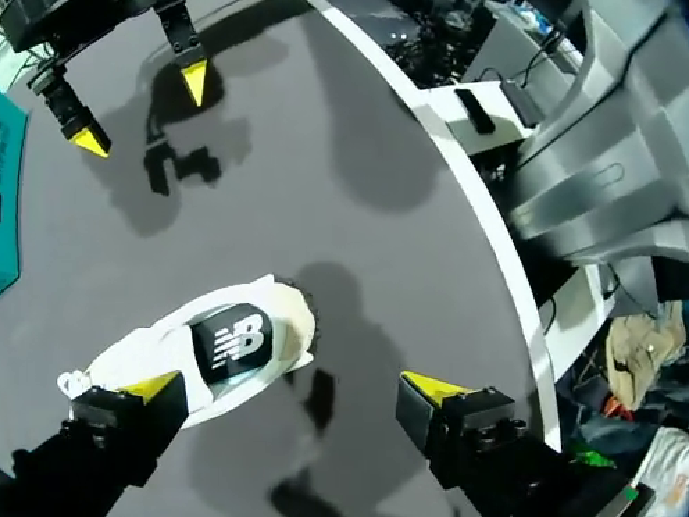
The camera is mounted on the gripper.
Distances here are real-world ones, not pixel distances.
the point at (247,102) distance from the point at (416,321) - 13 inches
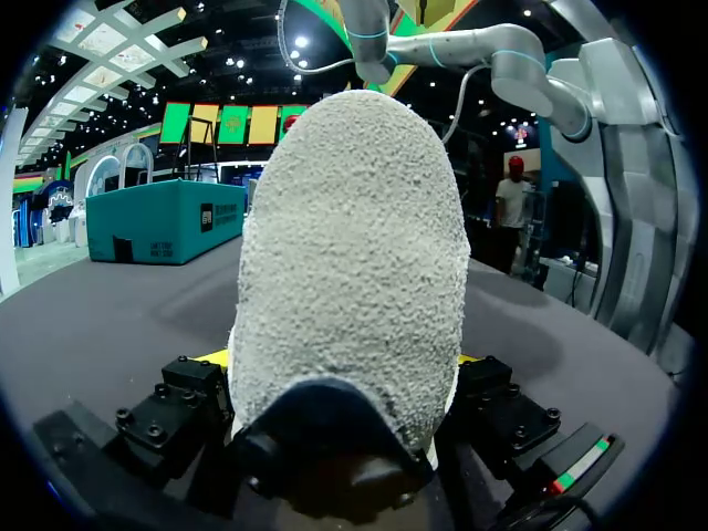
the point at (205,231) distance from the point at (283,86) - 236 inches
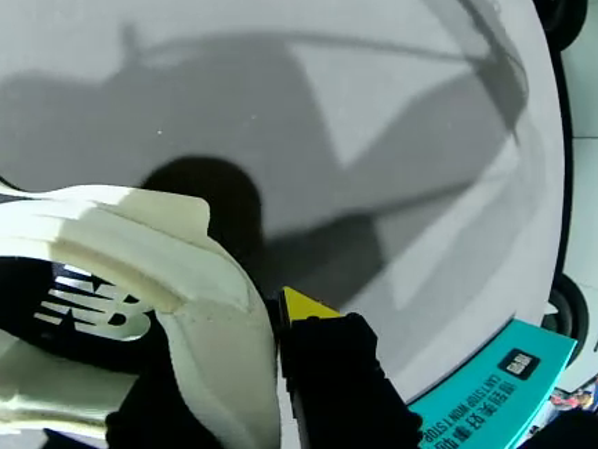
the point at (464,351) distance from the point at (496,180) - 9 inches
